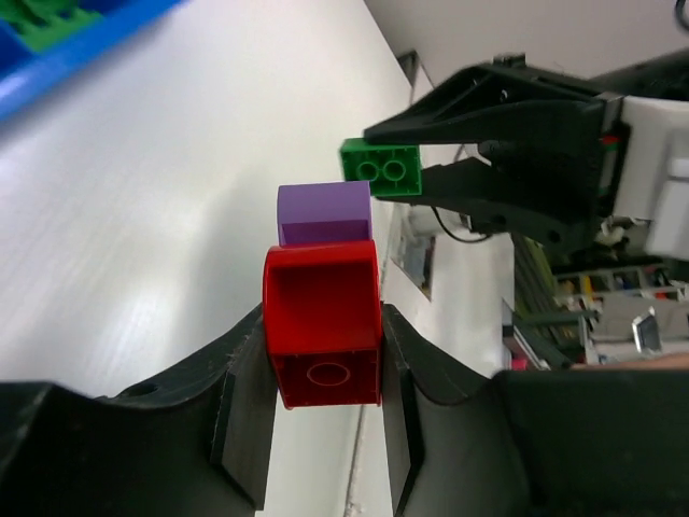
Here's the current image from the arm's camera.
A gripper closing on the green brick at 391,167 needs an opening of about 3.0 cm.
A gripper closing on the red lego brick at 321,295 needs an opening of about 3.3 cm.
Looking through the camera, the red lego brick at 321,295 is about 12.2 cm away.
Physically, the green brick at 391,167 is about 4.6 cm in length.
